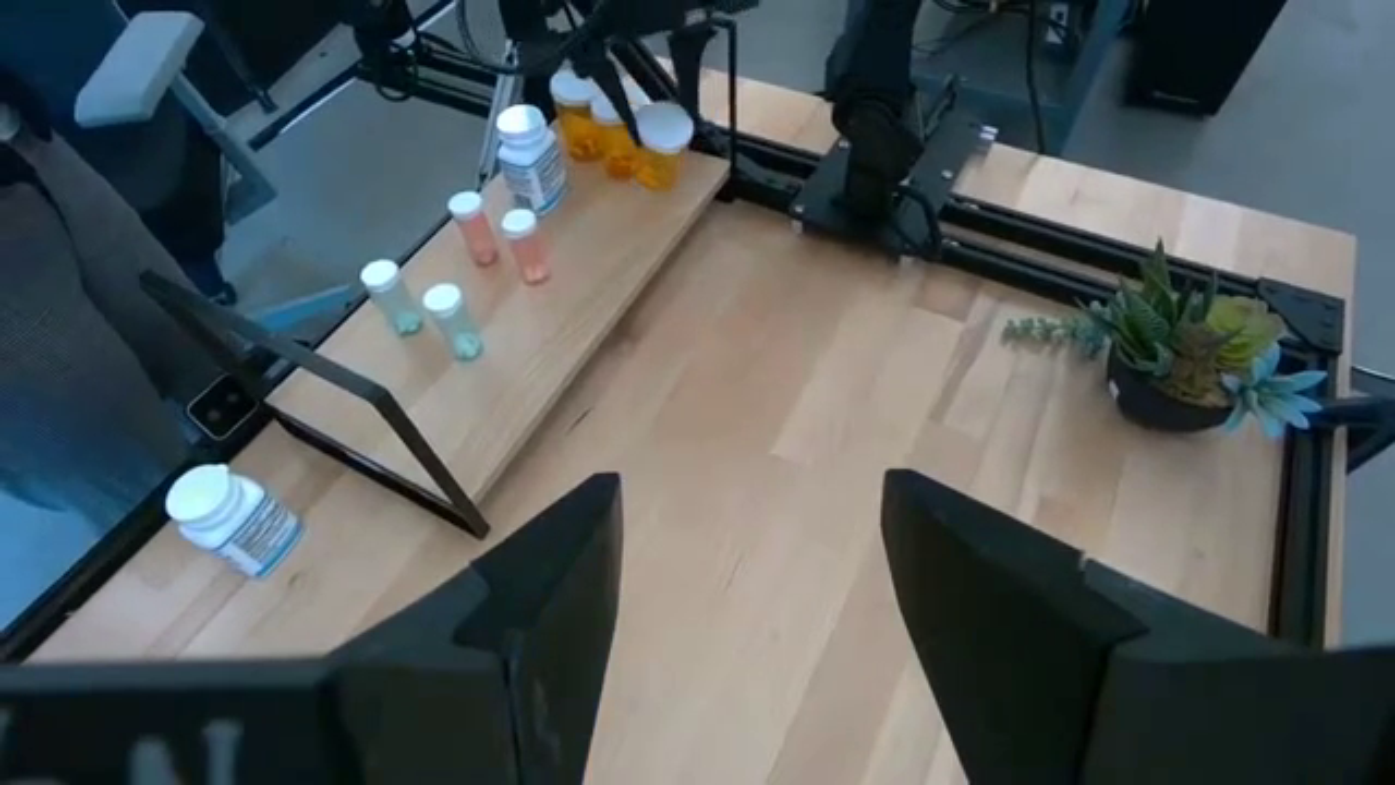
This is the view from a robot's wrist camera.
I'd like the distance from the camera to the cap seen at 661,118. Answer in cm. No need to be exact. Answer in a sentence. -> The cap seen at 661,118 has a depth from the camera of 57 cm.
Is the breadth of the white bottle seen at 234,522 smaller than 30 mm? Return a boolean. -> False
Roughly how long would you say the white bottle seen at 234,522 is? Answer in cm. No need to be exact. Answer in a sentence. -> The longest measurement of the white bottle seen at 234,522 is around 9 cm.
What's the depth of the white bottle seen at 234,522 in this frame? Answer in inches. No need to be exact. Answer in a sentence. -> The white bottle seen at 234,522 has a depth from the camera of 18 in.
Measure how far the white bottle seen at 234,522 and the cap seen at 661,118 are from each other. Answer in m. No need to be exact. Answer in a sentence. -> The distance from the white bottle seen at 234,522 to the cap seen at 661,118 is 0.43 m.
